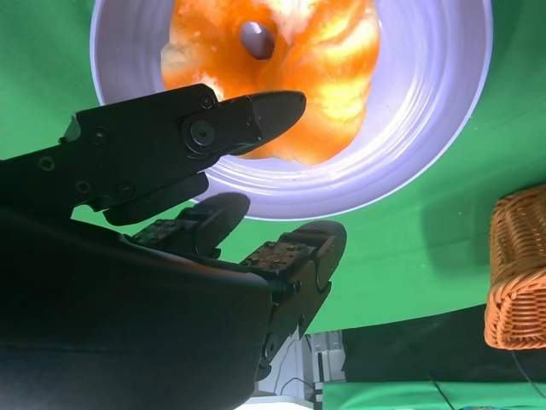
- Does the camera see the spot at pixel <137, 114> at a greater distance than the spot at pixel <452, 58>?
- No
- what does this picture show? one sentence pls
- A black gripper reaches over a green surface toward a pale purple dish with an orange, ring-like item in it, with a wicker basket off to the right.
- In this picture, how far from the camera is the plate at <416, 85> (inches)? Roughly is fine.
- 7 inches
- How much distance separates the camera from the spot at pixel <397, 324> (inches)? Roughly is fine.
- 30 inches
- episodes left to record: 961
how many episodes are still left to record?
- There are 961 episodes left to record.
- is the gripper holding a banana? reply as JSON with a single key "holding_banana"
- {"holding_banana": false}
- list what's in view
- A black robotic gripper, a pale purple round dish, an orange item with a hole in it, a wicker basket and a green cloth.
